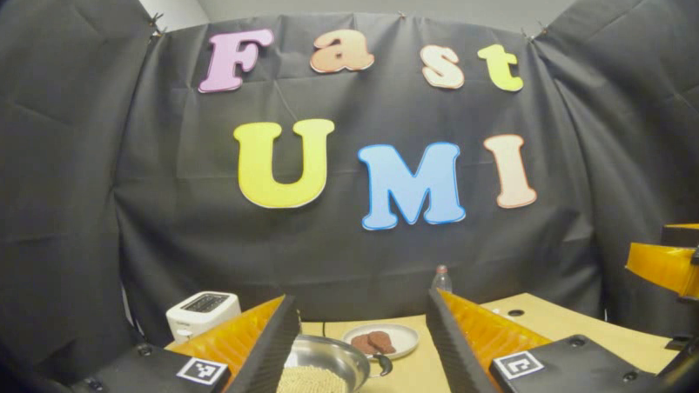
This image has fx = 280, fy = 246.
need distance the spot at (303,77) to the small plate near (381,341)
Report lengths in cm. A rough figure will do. approximately 108 centimetres
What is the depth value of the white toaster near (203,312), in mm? approximately 574 millimetres
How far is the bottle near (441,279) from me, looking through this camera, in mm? approximately 796 millimetres
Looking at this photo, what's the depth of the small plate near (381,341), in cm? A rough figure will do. approximately 69 centimetres
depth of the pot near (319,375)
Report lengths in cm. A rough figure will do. approximately 49 centimetres
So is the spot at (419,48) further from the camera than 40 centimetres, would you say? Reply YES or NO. YES
